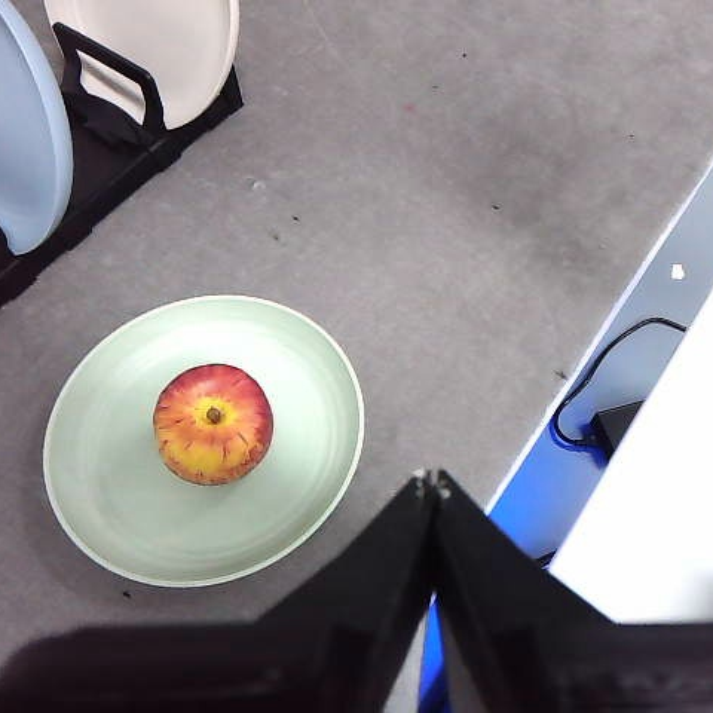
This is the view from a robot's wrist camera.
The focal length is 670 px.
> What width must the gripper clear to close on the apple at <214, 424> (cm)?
Somewhere near 7.1 centimetres.
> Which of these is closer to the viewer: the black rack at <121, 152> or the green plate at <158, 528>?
That's the green plate.
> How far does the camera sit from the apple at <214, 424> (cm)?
42.0 centimetres or so.
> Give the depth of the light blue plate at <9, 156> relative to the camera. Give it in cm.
Maybe 47.2 centimetres.
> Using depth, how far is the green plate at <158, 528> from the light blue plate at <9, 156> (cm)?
It's about 28.0 centimetres.
